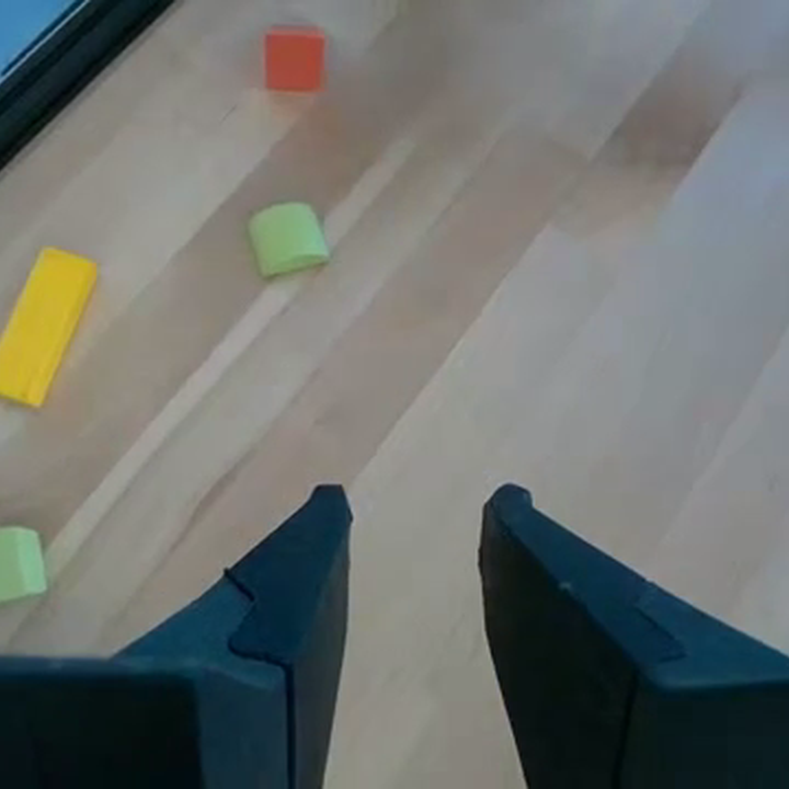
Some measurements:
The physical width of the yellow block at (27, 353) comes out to 2.8 centimeters.
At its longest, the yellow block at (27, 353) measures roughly 7.5 centimeters.
